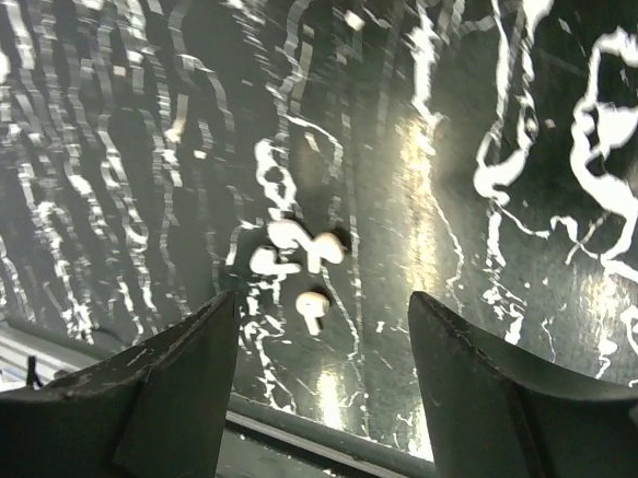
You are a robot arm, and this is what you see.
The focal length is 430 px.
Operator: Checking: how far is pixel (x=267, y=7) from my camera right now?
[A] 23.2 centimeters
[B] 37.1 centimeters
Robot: A
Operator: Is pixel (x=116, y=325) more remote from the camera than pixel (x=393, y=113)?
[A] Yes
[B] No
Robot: A
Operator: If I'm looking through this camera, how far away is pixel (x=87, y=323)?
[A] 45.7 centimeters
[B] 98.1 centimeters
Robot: A
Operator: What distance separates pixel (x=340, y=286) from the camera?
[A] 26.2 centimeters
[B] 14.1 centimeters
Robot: A
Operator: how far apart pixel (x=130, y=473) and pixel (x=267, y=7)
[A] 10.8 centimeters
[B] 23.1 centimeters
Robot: B
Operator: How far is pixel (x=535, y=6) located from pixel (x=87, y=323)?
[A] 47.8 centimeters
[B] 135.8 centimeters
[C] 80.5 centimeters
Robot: A
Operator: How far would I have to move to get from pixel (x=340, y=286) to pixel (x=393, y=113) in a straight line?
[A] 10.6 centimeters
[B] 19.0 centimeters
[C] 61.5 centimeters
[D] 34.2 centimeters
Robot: A
